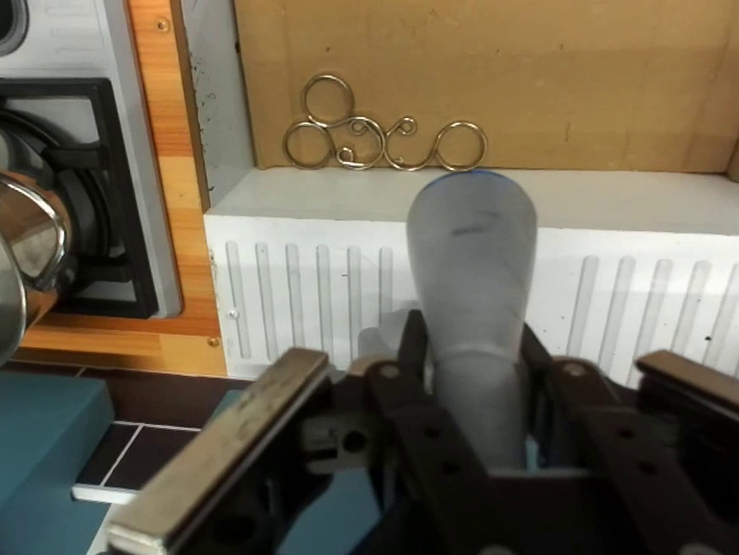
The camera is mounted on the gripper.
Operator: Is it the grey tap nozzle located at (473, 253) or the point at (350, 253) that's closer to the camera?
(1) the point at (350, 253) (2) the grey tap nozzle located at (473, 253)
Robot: (2)
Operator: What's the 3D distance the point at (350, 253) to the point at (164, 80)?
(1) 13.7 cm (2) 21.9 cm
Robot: (1)
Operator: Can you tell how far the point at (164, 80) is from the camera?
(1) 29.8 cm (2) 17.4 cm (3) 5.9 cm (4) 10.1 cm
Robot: (1)
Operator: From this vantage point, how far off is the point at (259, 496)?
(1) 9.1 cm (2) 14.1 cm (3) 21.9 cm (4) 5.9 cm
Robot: (1)
